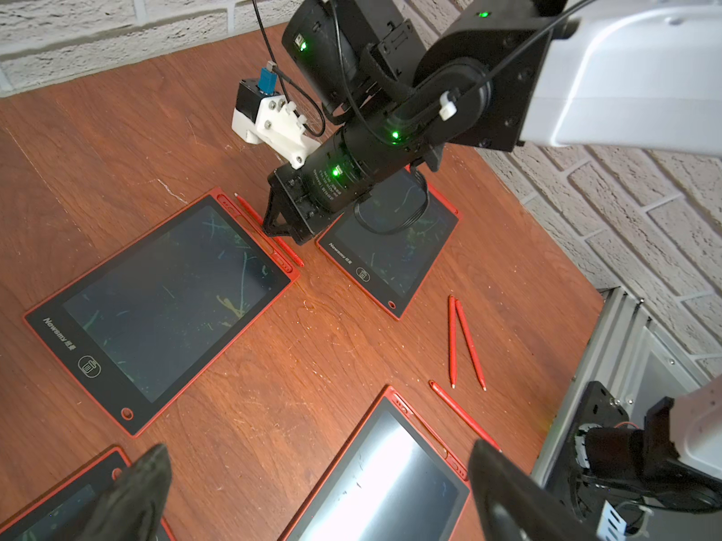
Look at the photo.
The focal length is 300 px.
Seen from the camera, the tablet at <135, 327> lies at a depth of 29.3 cm.
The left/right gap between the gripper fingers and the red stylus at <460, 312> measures 18.7 cm to the right.
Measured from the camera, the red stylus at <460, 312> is 41.5 cm away.
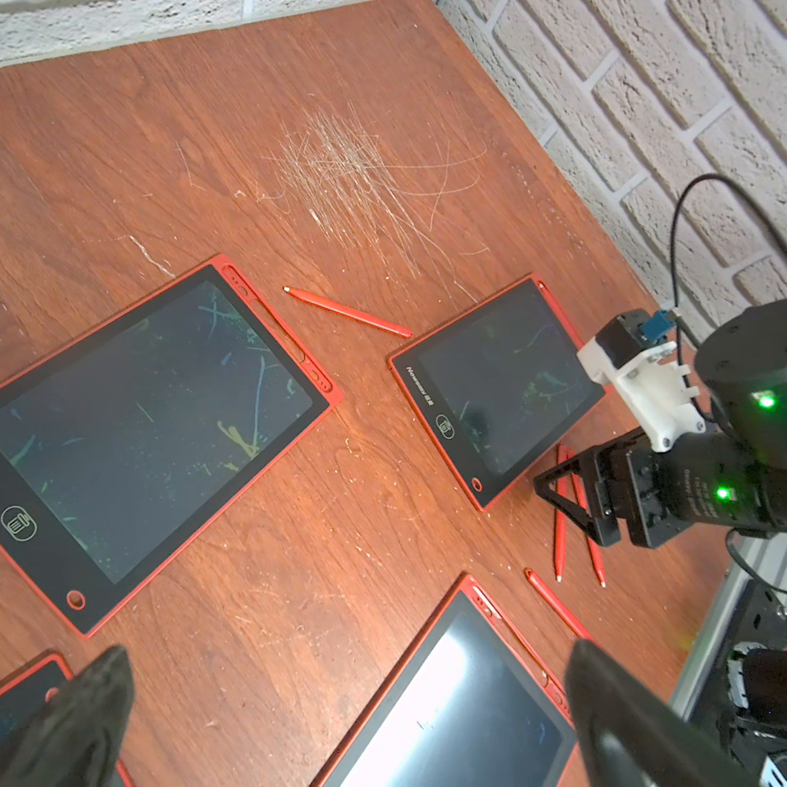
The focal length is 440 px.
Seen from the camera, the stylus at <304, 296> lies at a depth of 35.9 cm.
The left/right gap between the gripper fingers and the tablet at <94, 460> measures 16.1 cm to the left.
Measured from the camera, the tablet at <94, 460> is 27.4 cm away.
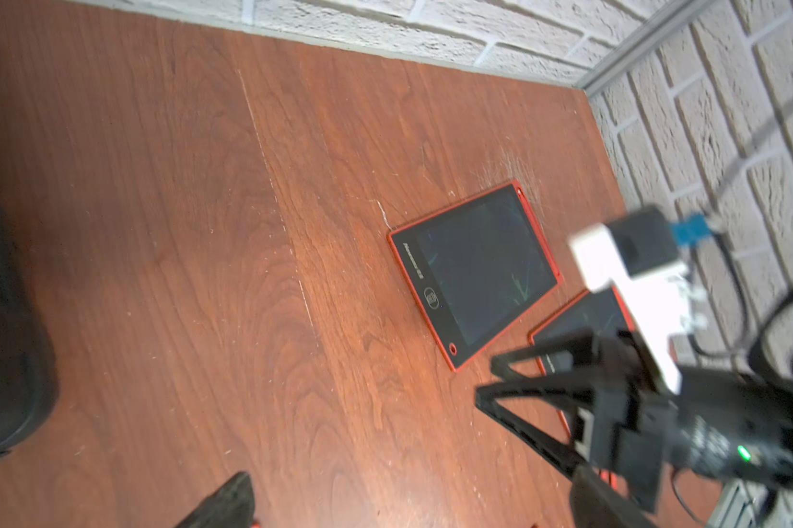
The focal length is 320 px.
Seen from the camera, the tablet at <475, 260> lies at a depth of 35.7 cm.
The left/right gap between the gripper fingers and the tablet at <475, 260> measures 6.5 cm to the right.
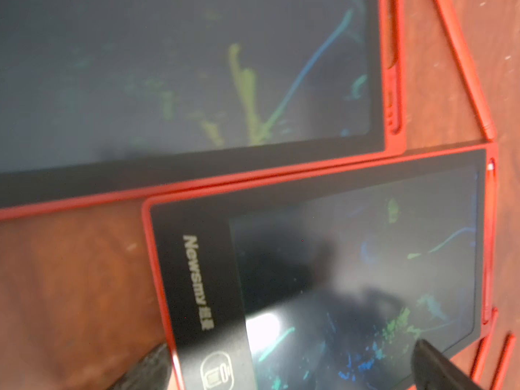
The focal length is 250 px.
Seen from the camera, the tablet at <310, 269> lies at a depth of 11.4 cm.
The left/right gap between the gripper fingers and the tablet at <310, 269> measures 0.7 cm to the right.
